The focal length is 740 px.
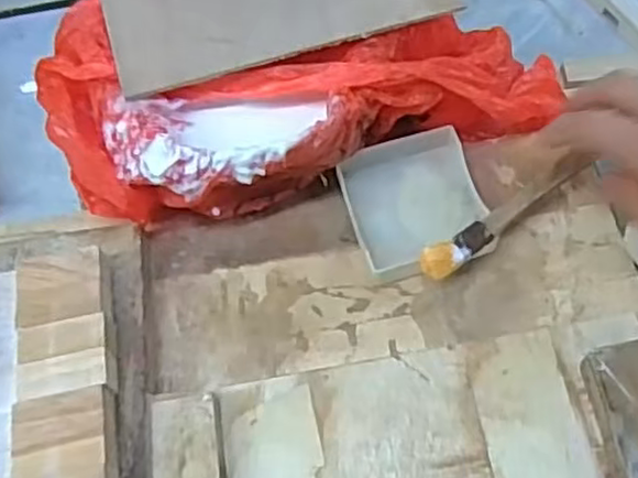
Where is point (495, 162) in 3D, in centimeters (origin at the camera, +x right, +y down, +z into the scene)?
(10.2, -4.4, 41.9)

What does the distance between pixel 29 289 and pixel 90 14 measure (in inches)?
5.86

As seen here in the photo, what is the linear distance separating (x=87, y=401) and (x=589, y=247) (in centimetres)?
26.2

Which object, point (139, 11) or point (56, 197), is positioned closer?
point (139, 11)

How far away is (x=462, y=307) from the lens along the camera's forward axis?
0.384m

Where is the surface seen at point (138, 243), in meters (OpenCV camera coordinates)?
(-0.093, 0.002, 0.394)

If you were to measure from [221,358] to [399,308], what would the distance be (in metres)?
0.094

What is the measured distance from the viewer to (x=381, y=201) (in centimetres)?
40.9

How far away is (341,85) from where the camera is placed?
37.3cm

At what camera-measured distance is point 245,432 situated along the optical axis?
0.361 meters

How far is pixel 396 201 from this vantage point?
16.09 inches

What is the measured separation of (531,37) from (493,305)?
0.770ft

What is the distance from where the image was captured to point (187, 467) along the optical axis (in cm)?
34.3

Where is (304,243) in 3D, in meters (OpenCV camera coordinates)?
(-0.007, 0.003, 0.411)

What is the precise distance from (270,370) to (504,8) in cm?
32.2

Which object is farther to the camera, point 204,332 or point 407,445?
point 204,332

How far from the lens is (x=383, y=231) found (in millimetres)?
398

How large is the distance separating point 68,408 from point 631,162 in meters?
0.270

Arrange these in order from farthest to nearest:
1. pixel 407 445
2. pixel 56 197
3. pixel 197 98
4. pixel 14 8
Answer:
pixel 14 8 → pixel 56 197 → pixel 197 98 → pixel 407 445

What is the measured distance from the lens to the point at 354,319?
38.6 cm

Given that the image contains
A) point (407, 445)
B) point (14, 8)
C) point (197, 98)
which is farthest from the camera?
point (14, 8)

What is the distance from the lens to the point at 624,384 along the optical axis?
0.333 metres
